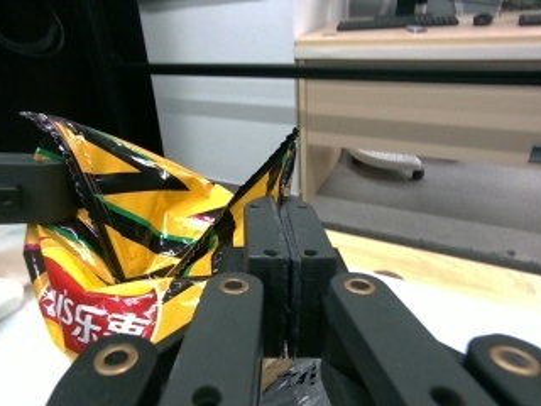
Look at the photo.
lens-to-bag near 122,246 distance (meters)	0.15
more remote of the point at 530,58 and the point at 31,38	point at 31,38
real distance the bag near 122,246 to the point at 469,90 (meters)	1.35
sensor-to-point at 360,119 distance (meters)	1.44
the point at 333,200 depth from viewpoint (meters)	1.78
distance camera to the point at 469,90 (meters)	1.24
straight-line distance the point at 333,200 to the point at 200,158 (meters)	0.69
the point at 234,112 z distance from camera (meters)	1.62
